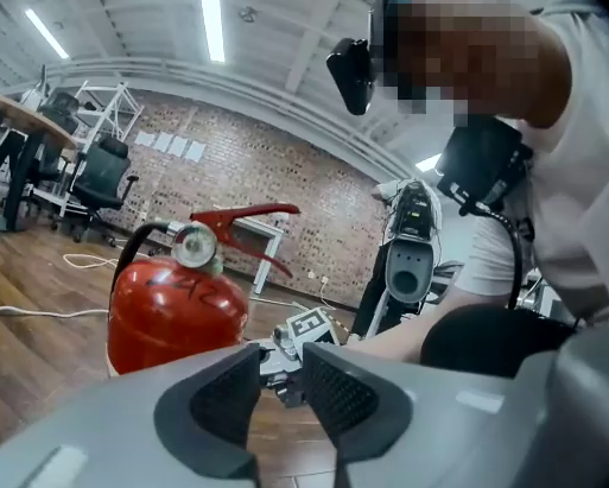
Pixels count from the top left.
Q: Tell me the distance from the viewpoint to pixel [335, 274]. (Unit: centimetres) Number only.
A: 261.5
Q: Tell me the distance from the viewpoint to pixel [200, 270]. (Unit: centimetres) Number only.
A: 12.4
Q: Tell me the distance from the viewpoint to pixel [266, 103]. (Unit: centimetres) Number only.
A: 206.4
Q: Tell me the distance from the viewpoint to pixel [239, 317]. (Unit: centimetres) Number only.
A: 12.9
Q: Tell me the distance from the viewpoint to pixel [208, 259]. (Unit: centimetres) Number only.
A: 12.1
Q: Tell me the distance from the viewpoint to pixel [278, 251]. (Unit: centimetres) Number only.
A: 233.6
